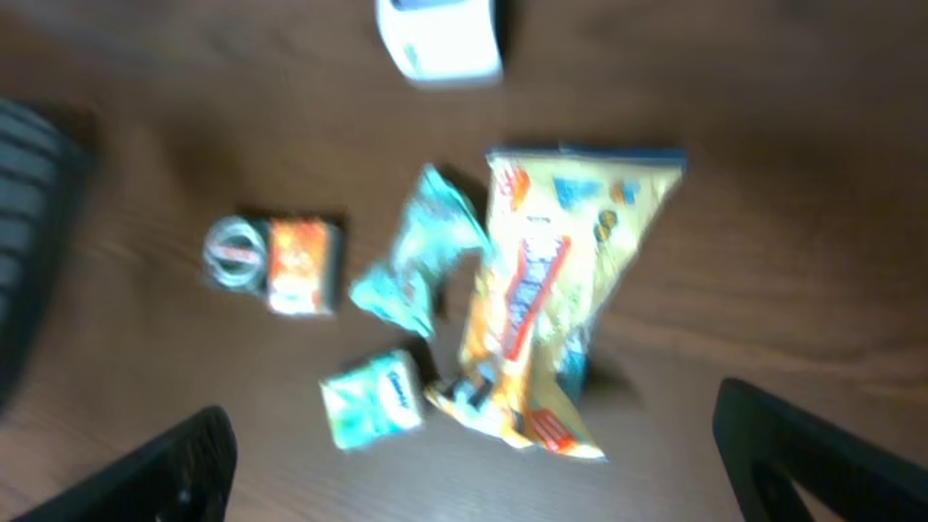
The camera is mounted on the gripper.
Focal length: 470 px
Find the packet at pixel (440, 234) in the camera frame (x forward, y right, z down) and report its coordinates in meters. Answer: (0.338, -0.014, -0.018)
